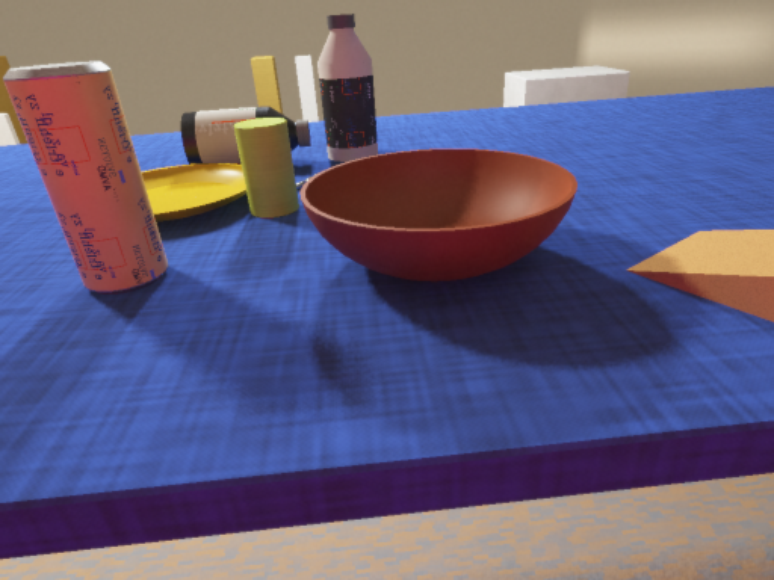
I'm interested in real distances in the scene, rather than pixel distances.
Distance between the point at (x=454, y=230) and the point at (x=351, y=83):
0.370 m
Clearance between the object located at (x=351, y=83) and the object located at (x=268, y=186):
0.148 m
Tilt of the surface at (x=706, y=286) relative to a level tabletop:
90°
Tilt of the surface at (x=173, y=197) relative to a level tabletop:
0°
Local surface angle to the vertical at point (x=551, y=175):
15°
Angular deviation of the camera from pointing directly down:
62°
